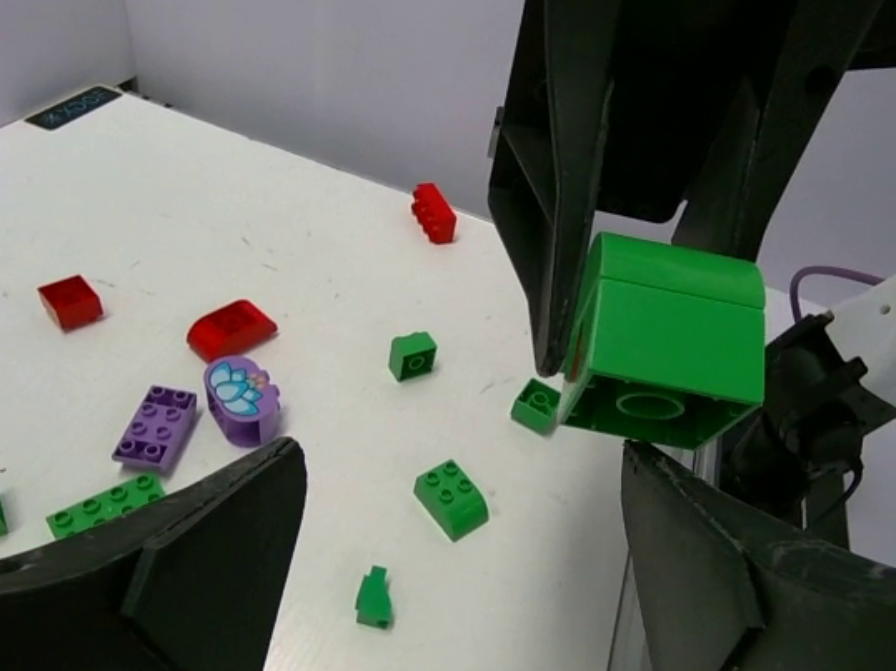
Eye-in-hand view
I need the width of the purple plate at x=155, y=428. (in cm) Approximately 3.6 centimeters.
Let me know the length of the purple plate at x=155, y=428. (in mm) Estimated 62 millimeters.
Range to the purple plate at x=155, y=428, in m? Depth: 0.432 meters.
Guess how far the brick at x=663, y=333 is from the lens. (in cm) I'd estimate 11.8 centimeters.
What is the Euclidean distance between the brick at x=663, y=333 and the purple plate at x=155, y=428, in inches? Around 15.9 inches, point to point.
